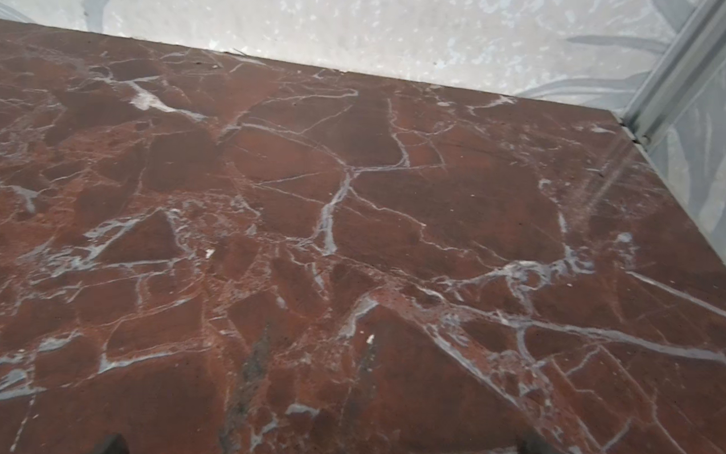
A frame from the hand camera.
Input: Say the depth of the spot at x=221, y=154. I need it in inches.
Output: 10.9 in
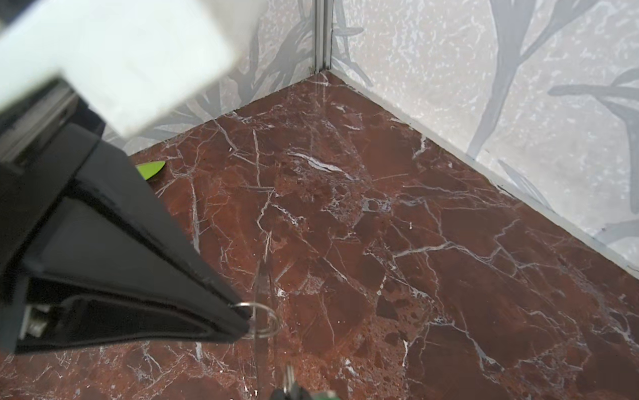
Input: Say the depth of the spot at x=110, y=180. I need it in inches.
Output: 3.8 in
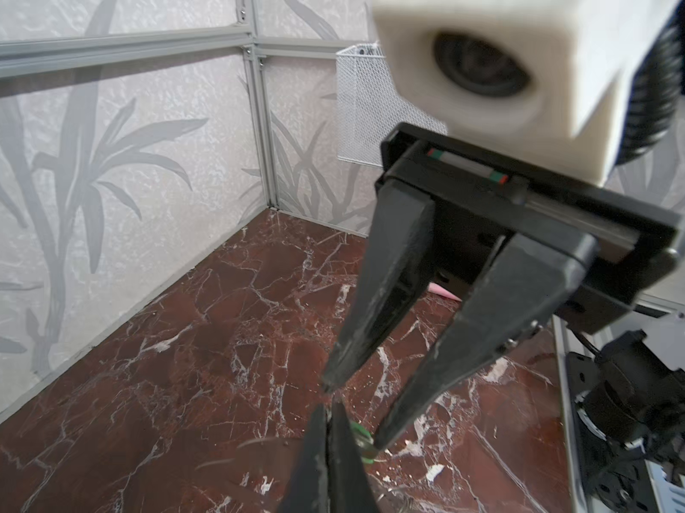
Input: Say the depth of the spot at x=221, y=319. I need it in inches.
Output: 20.7 in
